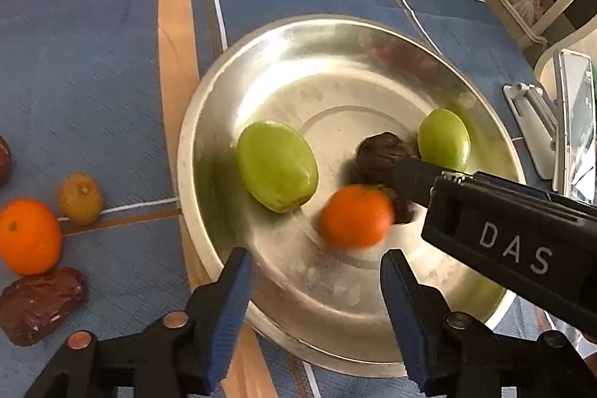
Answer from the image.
Question: If my eyes are on the small brown fruit at pixel (81, 200) and I'm where the camera is, should I glance left or right to spot the orange at pixel (357, 217)?
Answer: right

Question: A curtain drawn across the picture starting from the left side would cover which first, the small brown fruit at pixel (81, 200) or the orange at pixel (357, 217)?
Answer: the small brown fruit

